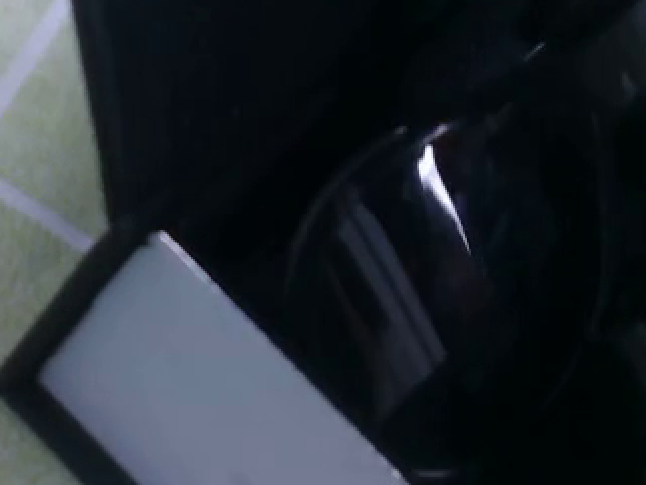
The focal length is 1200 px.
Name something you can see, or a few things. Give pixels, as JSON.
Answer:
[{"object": "glasses", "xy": [451, 272]}]

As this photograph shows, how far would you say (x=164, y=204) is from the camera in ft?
0.40

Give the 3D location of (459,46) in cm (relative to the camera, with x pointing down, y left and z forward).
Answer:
(-2.5, -1.7, 15.3)

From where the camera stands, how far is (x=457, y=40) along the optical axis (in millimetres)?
153

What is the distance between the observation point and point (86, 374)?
12.8 centimetres

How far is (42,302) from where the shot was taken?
0.14 metres

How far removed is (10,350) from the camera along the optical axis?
139 millimetres

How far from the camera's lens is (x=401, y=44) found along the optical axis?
0.14m

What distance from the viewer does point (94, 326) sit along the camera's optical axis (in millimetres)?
123

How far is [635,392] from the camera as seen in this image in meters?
0.10

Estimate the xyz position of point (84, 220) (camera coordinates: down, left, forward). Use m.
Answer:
(-0.003, 0.031, 0.153)
